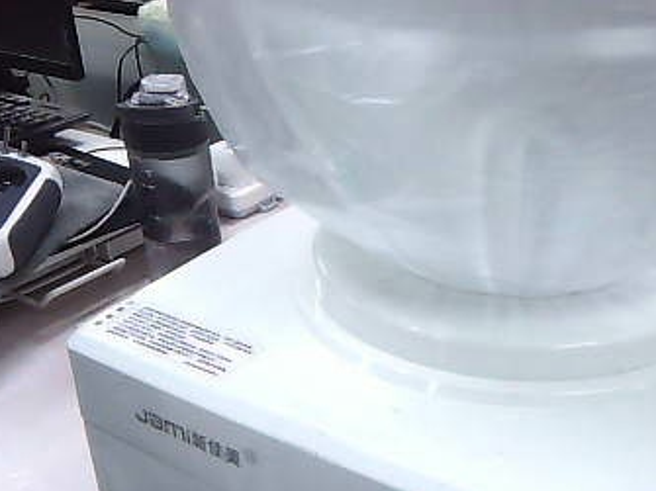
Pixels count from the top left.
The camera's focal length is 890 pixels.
- distance from camera to the dispenser at pixel (551, 450): 30.8 cm
- the surface at (633, 231) distance from viewpoint: 29.9 cm
- nearer to lens (the surface at (228, 360) / the dark grey bottle at pixel (169, 153)): The surface at (228, 360)
- farther target (the surface at (24, 175), the surface at (421, 364)): The surface at (24, 175)
- the surface at (488, 450) camera range: 31.0 cm
- Euclidean distance the dark grey bottle at pixel (169, 153) to the dispenser at pixel (551, 450): 53.2 cm
- the surface at (288, 421) depth value: 33.7 cm
